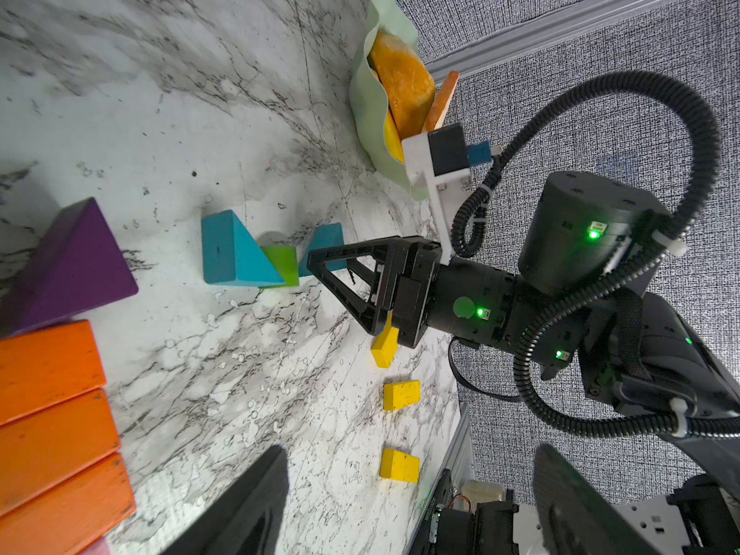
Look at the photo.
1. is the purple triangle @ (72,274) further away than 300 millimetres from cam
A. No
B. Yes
A.
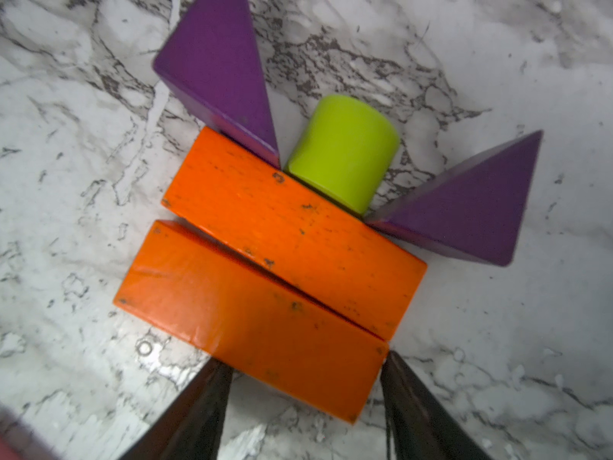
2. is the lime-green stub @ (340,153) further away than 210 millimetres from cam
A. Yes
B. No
B.
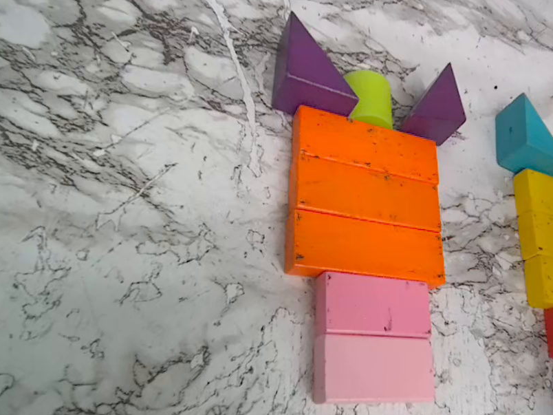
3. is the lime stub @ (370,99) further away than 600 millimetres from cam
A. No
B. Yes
A.
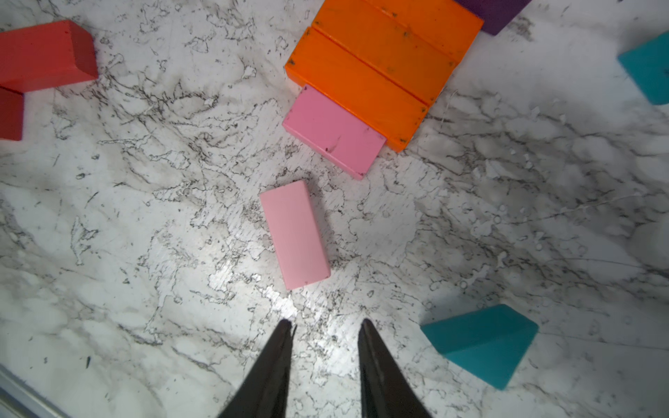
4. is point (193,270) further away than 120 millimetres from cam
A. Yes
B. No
A.
